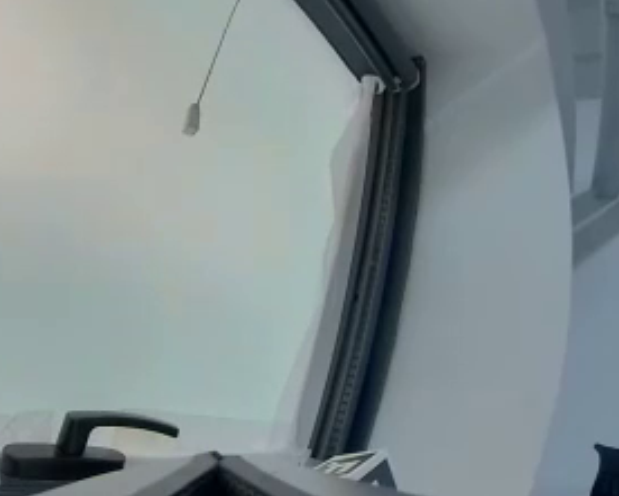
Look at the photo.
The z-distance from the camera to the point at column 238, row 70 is 43cm.
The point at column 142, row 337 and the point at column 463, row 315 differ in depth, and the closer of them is the point at column 142, row 337.
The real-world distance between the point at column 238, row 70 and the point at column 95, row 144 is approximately 23cm.
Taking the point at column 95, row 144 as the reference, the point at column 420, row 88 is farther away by 43cm.
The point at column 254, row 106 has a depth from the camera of 45cm.
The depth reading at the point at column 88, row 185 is 27cm.
